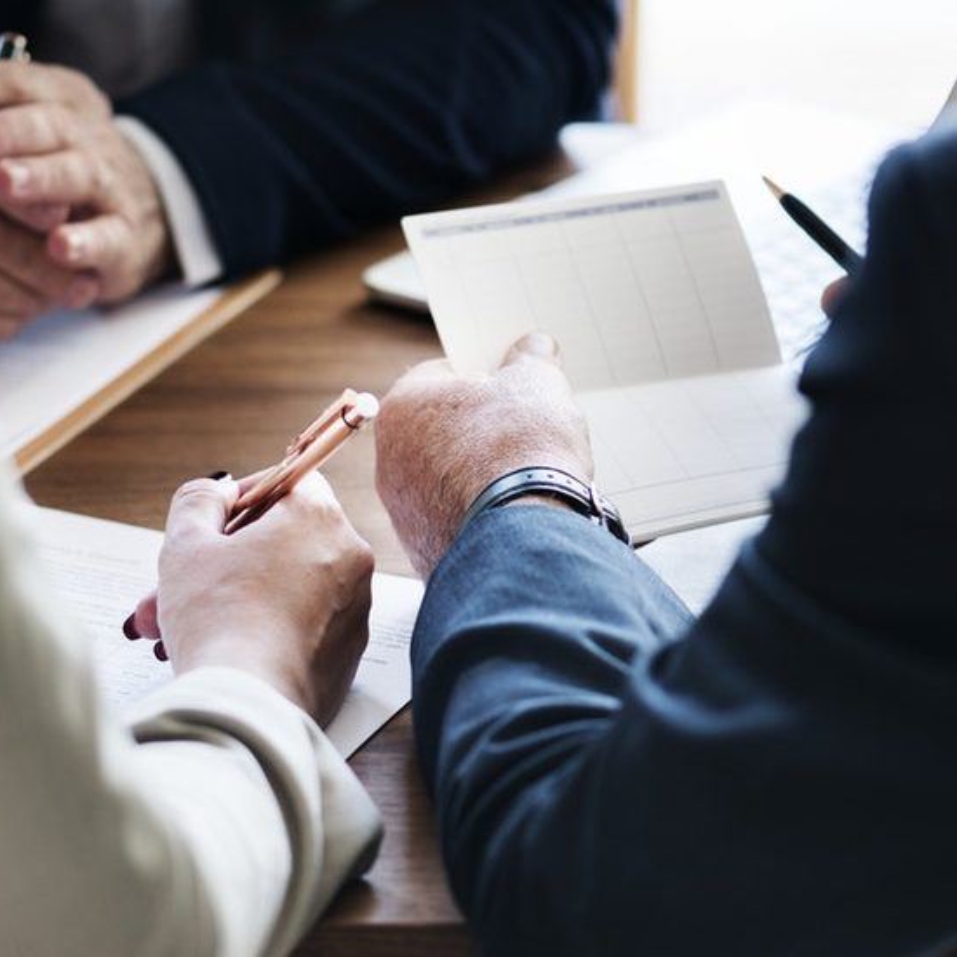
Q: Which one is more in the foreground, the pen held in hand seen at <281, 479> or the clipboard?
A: The pen held in hand
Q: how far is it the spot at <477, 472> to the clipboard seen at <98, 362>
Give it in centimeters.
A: 31 cm
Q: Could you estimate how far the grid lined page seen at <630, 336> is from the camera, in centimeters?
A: 123 cm
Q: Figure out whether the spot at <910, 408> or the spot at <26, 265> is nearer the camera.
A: The spot at <910, 408>
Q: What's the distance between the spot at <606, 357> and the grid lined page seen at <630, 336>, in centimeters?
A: 2 cm
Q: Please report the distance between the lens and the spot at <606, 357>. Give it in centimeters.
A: 122 cm
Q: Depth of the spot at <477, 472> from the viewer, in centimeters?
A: 107 cm
